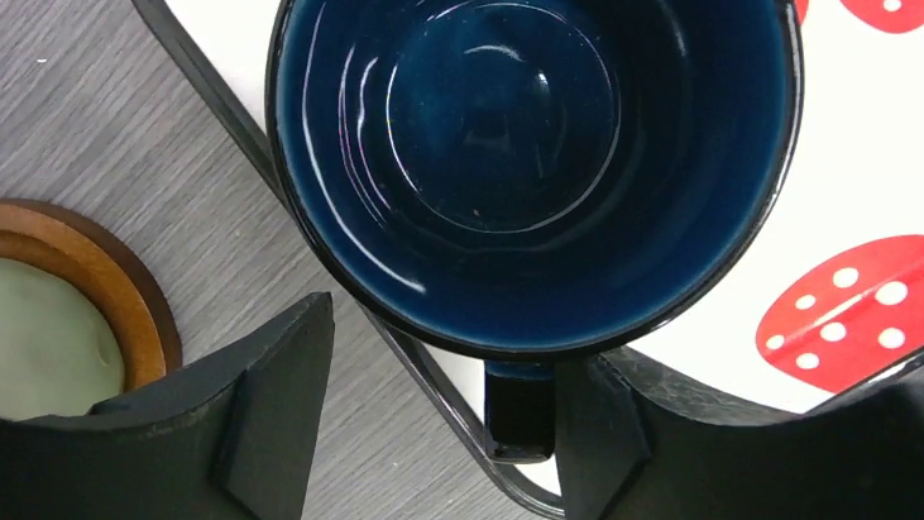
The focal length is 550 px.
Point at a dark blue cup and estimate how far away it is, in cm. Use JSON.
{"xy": [534, 86], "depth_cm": 12.0}
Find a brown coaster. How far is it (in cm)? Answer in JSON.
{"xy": [34, 233], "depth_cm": 18.0}
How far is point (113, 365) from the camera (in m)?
0.180
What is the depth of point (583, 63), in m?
0.117
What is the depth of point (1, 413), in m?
0.135
